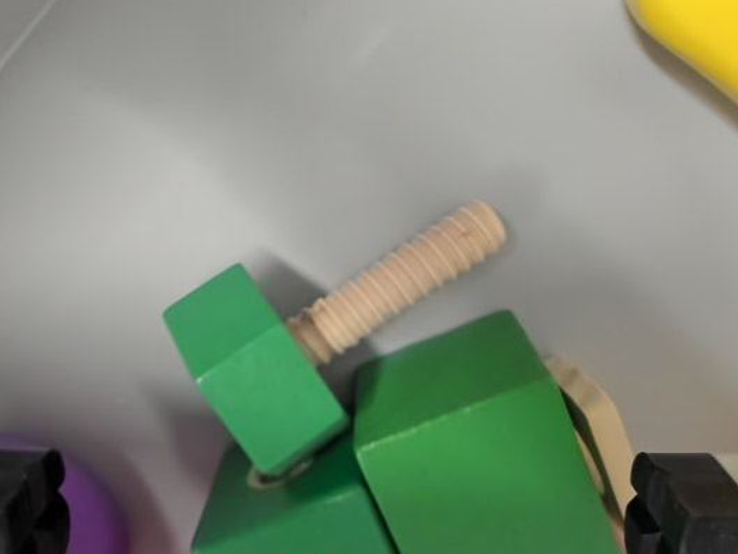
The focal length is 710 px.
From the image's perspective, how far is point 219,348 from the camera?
10.8 centimetres

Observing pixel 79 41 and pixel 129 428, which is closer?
pixel 79 41

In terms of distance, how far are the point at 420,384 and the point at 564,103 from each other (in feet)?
0.184

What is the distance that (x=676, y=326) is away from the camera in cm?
13.8

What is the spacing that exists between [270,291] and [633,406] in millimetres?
76

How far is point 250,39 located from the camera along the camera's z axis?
0.123 m

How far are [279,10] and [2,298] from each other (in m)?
0.074

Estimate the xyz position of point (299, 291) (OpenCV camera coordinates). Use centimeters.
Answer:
(-1.3, 0.3, 13.6)

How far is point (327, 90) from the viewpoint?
126 mm

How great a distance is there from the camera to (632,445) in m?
0.145

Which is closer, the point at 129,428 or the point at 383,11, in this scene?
the point at 383,11

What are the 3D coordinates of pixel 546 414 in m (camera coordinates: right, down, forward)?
(0.027, 0.021, 0.109)

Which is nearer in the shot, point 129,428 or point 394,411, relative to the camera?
point 394,411

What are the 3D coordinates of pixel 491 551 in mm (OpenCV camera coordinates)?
(20, 45, 115)

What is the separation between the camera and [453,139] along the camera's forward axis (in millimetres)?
128

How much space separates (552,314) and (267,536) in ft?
0.218

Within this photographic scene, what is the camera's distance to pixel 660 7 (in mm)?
106

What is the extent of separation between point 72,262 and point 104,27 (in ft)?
0.140

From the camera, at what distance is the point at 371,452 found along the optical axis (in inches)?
4.35

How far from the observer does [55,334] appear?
13.8 centimetres

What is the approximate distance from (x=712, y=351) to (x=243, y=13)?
0.108 meters
